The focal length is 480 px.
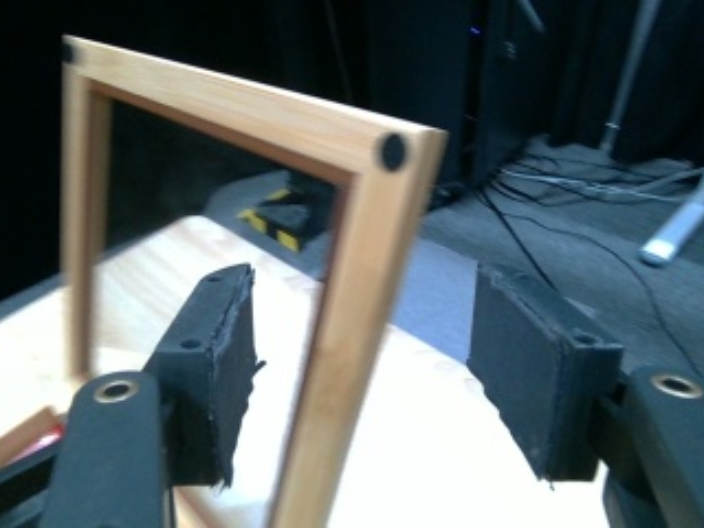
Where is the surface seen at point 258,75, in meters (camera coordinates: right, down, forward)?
(-0.282, -0.565, 1.419)

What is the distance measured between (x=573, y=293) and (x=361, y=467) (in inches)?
46.41

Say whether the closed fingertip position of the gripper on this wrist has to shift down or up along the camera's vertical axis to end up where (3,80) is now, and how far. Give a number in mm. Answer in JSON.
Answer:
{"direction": "up", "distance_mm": 413}

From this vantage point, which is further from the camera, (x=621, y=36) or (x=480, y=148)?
(x=621, y=36)

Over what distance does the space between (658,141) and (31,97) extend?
1987 millimetres

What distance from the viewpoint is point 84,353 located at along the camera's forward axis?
0.988 ft

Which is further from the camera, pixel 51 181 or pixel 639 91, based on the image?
pixel 639 91

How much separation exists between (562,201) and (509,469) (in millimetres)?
1540

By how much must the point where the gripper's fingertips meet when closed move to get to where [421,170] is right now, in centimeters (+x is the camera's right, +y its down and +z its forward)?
(1.5, -2.9, 0.6)

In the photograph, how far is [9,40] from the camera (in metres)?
0.983

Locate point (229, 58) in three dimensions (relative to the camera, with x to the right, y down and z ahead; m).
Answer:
(-0.348, -0.585, 1.337)

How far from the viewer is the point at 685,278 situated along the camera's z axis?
138.7 centimetres

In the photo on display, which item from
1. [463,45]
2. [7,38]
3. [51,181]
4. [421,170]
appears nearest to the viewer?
[421,170]

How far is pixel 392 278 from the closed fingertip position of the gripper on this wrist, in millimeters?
28

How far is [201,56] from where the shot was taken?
1286 millimetres

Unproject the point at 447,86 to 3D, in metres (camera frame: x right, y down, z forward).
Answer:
(0.280, -0.523, 1.430)

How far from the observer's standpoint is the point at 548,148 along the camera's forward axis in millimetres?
1995

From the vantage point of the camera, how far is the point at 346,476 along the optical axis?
34.1cm

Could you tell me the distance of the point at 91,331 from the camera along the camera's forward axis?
29.3cm

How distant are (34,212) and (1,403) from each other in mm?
962

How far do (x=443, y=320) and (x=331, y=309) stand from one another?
46.27 inches

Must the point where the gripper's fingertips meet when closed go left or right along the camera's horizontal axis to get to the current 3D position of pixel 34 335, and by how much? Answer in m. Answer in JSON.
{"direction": "left", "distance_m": 0.322}

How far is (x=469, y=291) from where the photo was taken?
1.378 m

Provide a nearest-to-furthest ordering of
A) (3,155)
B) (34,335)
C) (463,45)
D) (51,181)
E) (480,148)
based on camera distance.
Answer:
(34,335) → (3,155) → (51,181) → (463,45) → (480,148)

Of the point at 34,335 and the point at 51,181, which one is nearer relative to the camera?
the point at 34,335

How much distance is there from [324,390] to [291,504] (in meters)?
0.055

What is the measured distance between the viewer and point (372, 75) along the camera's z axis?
1.485m
